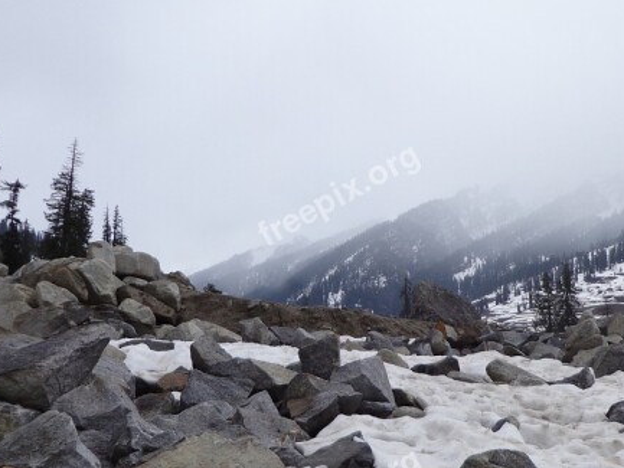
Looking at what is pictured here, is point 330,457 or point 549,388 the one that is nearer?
point 330,457

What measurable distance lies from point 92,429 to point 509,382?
25.2 feet

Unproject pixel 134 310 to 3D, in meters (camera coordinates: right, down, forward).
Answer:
(-5.89, 2.59, 21.42)

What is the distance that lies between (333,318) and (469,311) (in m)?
13.8

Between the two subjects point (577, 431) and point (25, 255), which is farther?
point (25, 255)

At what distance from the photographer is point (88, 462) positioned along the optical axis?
18.8 ft

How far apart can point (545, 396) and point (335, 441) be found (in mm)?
4424

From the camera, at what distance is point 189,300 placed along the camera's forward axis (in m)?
25.0

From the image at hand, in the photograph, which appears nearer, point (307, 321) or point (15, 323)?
point (15, 323)

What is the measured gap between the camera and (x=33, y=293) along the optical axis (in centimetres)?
2074

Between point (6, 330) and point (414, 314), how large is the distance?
20674 mm

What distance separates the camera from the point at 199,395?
8.68 metres

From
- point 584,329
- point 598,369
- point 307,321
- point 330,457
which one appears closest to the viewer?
point 330,457

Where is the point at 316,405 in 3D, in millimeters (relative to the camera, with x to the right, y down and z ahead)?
(81, 2346, 8401)

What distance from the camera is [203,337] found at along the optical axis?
11056mm

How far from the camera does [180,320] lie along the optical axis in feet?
78.2

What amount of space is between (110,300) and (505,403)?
15.7 metres

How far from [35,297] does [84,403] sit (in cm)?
1455

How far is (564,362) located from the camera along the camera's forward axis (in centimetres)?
1558

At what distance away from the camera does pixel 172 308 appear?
23.7 metres

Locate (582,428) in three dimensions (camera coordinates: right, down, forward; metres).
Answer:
(3.75, 2.69, 8.12)

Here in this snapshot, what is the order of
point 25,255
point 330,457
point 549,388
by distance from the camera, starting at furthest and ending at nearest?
point 25,255, point 549,388, point 330,457

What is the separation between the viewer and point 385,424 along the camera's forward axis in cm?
818
